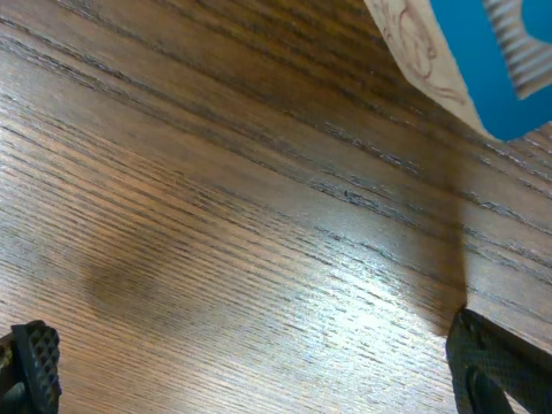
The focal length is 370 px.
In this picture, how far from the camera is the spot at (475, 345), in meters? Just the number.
0.083
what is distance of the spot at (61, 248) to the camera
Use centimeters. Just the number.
8.9
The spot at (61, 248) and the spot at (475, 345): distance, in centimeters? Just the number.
9.8
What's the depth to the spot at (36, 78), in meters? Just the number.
0.068
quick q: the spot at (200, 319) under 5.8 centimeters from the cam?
nope
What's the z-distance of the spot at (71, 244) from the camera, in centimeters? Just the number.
8.9
